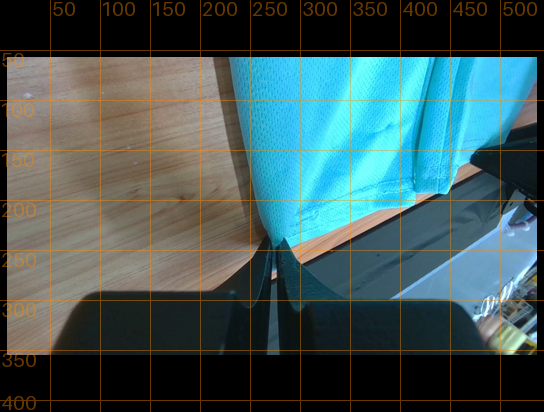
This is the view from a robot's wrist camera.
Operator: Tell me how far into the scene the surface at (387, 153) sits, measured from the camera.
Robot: about 0.163 metres
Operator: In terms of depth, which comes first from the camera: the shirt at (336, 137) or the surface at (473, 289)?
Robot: the shirt at (336, 137)
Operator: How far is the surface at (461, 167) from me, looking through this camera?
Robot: about 0.221 metres
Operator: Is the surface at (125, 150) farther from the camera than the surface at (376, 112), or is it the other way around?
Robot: the surface at (376, 112)
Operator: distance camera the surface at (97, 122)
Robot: about 0.085 metres
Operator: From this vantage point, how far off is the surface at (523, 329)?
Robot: about 3.297 metres
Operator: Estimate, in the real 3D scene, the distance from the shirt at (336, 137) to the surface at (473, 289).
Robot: about 0.497 metres
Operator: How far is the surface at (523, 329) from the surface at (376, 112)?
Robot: about 4.627 metres
